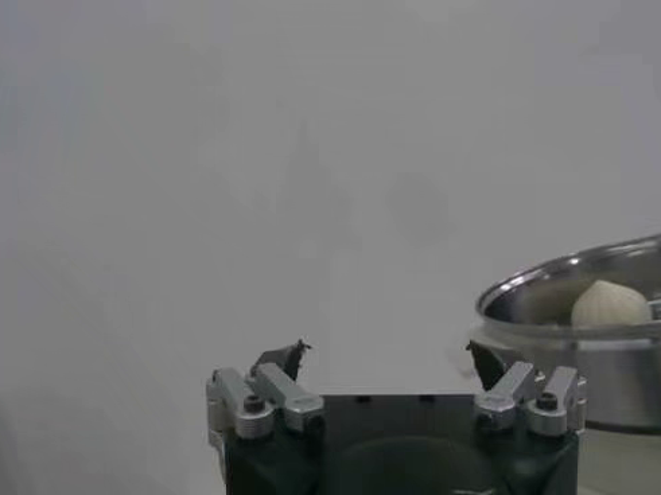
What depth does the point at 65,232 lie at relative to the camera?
0.641 metres

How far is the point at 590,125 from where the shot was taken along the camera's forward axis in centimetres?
66.7

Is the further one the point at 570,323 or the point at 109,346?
the point at 109,346

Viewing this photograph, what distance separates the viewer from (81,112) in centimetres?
63.3

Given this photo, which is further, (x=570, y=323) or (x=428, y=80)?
(x=428, y=80)

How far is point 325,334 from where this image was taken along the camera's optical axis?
677 mm

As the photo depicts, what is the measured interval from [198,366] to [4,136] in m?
0.407

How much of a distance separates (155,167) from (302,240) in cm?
23.0

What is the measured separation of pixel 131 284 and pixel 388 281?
14.70 inches

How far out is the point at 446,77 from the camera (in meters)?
0.662

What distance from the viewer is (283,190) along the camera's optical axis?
0.660m

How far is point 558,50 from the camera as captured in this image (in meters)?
0.661

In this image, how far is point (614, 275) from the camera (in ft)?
1.524

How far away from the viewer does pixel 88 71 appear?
2.068ft

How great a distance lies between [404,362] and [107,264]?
460 mm

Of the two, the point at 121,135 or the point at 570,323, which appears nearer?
the point at 570,323

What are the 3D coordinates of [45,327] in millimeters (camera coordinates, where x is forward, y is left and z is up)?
(646, 397, -112)

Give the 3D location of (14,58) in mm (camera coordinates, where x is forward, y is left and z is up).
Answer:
(622, 420, 252)

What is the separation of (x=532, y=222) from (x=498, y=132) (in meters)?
0.151

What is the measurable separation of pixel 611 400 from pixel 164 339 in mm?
574

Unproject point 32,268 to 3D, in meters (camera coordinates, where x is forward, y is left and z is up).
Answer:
(0.640, 0.409, -0.029)
